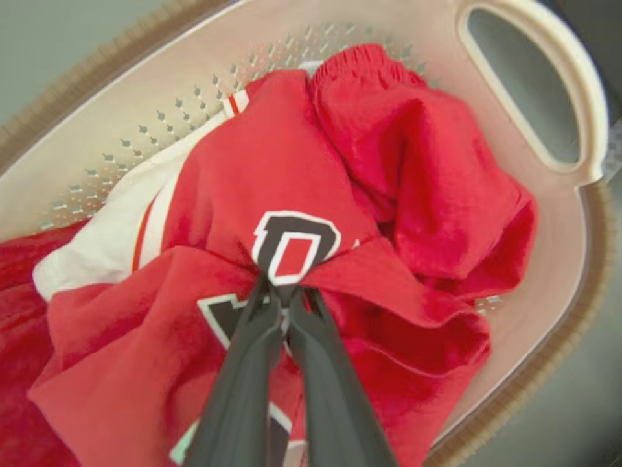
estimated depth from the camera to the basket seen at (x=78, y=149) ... 15.8 centimeters
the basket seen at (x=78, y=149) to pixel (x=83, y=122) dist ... 1.7 centimeters
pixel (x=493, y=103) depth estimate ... 17.5 centimeters
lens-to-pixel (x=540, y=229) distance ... 18.0 centimeters
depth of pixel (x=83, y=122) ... 15.0 centimeters
